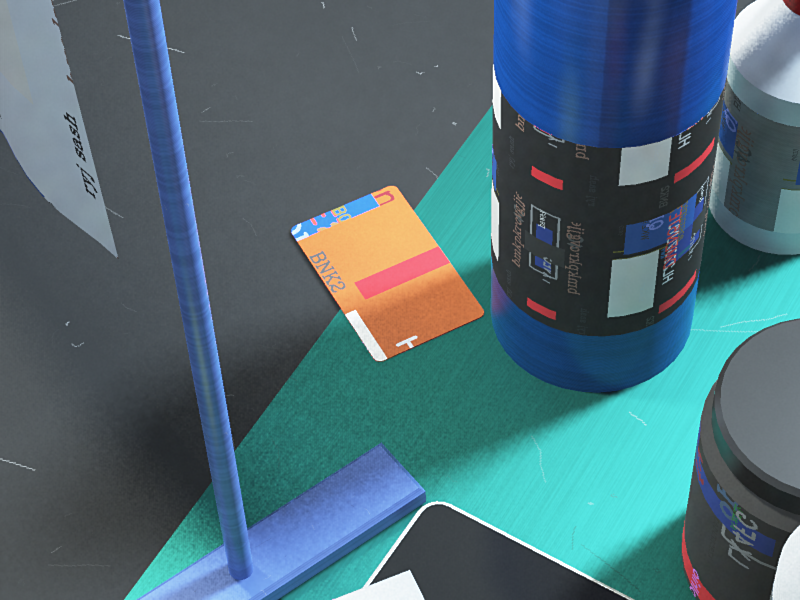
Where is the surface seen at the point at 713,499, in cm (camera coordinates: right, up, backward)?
(11.4, -7.2, -74.8)

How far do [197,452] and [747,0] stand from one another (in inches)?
14.39

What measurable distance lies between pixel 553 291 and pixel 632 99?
0.119 meters

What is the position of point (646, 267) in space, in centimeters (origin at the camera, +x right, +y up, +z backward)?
(9.7, 1.3, -81.2)

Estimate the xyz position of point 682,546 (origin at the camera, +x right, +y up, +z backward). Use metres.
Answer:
(0.111, -0.097, -0.814)

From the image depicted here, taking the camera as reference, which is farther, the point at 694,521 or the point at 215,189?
the point at 215,189

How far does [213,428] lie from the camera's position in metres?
0.726

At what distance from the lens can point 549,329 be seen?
0.848 metres

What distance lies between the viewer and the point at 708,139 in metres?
0.777

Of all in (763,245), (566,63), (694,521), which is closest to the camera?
(566,63)

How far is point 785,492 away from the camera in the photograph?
2.340 feet

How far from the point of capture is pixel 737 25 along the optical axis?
0.863 metres

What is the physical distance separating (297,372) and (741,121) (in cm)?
21.6

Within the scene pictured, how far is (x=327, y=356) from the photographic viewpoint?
35.05 inches

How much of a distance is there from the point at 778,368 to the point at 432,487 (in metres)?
0.170

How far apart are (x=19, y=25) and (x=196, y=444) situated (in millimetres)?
218

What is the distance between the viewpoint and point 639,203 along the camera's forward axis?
778 millimetres

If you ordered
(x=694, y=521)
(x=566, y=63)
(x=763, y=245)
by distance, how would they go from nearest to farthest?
1. (x=566, y=63)
2. (x=694, y=521)
3. (x=763, y=245)

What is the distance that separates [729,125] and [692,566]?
0.197 m

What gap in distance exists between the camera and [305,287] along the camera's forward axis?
915 mm

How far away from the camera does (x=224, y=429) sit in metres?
0.729

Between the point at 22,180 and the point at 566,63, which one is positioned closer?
the point at 566,63
